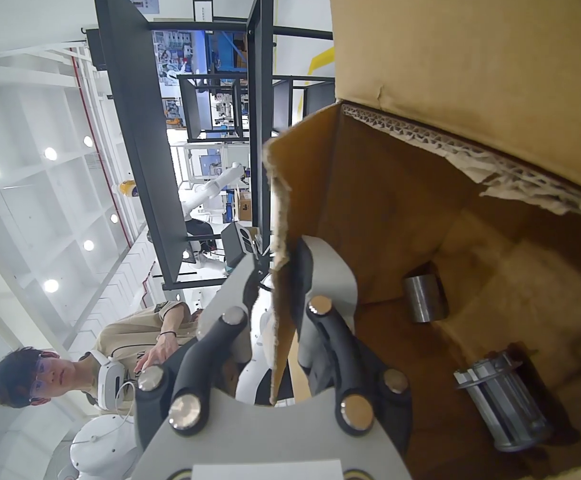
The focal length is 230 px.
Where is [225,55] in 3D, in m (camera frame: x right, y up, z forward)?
(-0.849, 2.367, 2.896)

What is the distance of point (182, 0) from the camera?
2668mm

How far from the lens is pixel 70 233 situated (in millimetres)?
3951

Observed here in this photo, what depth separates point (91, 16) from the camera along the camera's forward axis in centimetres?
255.6

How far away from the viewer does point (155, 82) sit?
701mm

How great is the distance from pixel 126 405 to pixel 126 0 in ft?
3.738

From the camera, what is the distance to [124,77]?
0.508m

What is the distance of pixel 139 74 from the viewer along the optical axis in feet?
1.924

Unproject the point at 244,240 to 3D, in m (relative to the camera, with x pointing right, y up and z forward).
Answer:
(-0.067, -0.005, 0.320)

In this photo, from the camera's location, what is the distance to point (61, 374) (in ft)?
2.130

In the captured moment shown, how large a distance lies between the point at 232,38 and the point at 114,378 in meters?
3.674

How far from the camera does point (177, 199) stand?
2.794ft

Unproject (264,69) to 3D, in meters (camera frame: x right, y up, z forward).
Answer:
(-0.064, 0.394, 0.531)

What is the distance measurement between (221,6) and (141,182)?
3.709 metres

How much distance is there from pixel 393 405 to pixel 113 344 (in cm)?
101.3

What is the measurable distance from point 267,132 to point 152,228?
16.14 inches

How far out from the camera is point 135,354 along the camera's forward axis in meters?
0.766

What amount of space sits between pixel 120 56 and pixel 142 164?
24.3 centimetres
